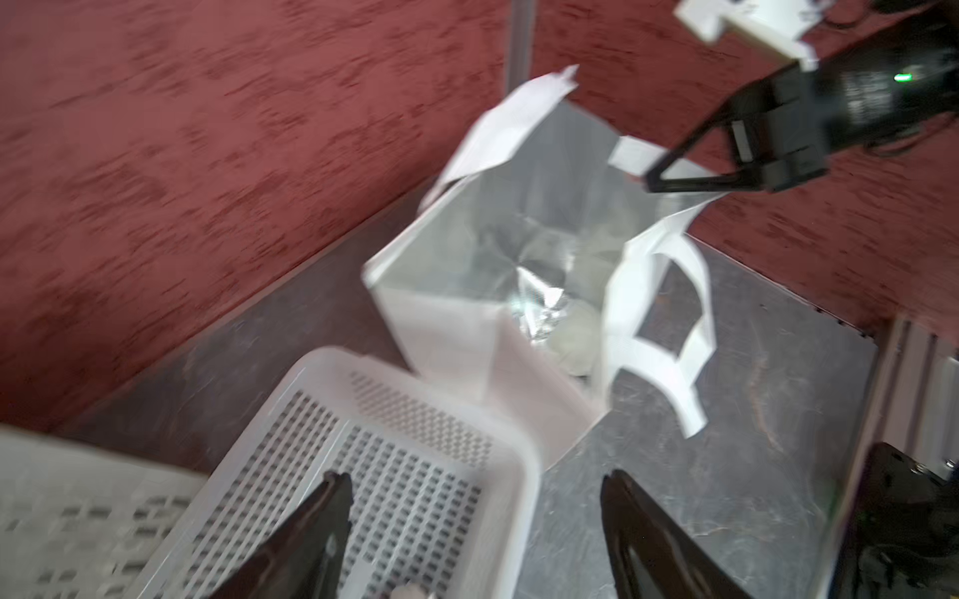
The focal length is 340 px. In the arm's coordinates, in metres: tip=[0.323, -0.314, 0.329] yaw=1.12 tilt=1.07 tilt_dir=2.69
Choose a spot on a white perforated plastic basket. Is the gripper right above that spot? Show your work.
White perforated plastic basket: pixel (441, 466)
Where the gripper would land: (477, 528)
Gap right in the image ≈ -0.042 m
Gap up in the image ≈ 0.057 m
Image right, in the arm's axes = (cos(yaw), sin(yaw)) = (cos(1.12), sin(1.12)) = (0.436, 0.900)
Image up, in the arm's axes = (-sin(yaw), cos(yaw)) = (-0.900, 0.436)
Move = gap right · image right + gap up · image up = -0.042 · (0.436, 0.900) + 0.057 · (-0.900, 0.436) = (-0.070, -0.013) m
Goal = tip + move = (0.323, -0.314) + (-0.070, -0.013) = (0.253, -0.327) m
Distance to move = √((-0.070)² + (-0.013)²) = 0.071 m
Lined up (within 0.02 m)? 0.071 ≥ 0.02, so no
